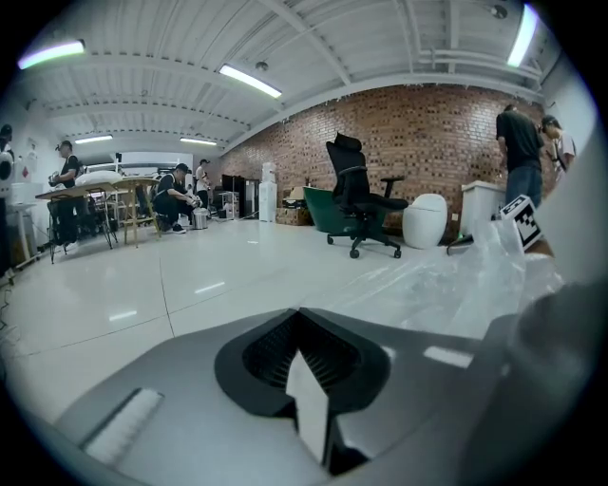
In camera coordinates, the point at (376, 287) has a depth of 60.9 cm.
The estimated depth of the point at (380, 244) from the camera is 137.3 cm.
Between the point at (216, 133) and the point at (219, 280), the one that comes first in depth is the point at (219, 280).
